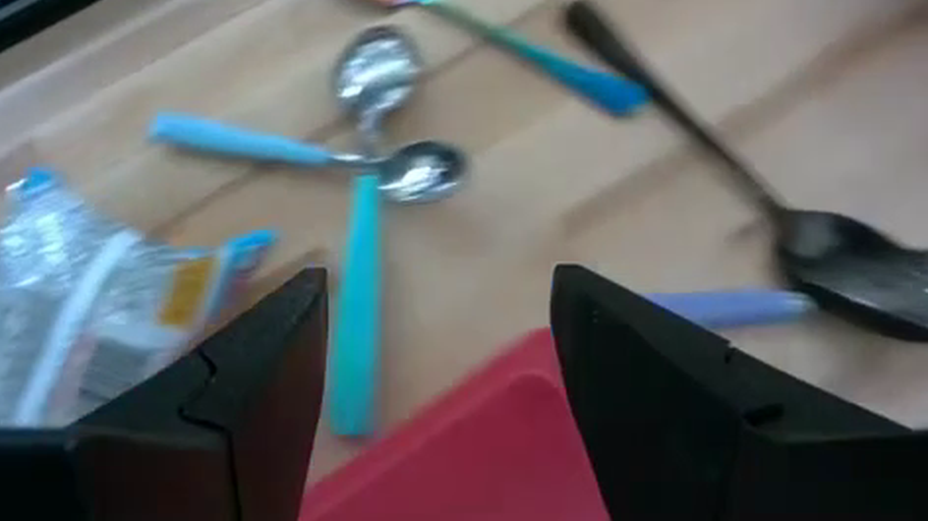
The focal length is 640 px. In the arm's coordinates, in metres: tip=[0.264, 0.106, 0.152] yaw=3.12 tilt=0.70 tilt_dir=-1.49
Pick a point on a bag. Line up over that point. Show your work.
Bag: pixel (71, 303)
Where the gripper would land: (444, 361)
Gap right in the picture ~ -0.135 m
Gap up in the picture ~ 0.017 m
Picture right, in the arm's axes = (cos(yaw), sin(yaw)) = (cos(3.12), sin(3.12)) = (-1.000, 0.022)
Picture up, in the arm's axes = (-sin(yaw), cos(yaw)) = (-0.022, -1.000)
Move = gap right * picture right + gap up * picture up = -0.135 * (-1.000, 0.022) + 0.017 * (-0.022, -1.000) = (0.135, -0.020) m
Goal = tip + move = (0.264, 0.106) + (0.135, -0.020) = (0.399, 0.086) m
Distance to move = sqrt(0.135**2 + (-0.020)**2) = 0.136 m
Lined up before the move (within 0.02 m)? 0.136 >= 0.02, so no
